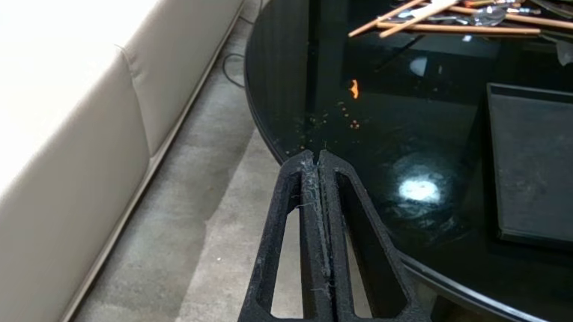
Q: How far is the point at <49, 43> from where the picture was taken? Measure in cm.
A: ~83cm
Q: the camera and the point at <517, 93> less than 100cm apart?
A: Yes
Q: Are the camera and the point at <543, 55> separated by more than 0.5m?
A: Yes
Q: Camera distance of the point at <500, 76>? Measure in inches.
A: ~27in
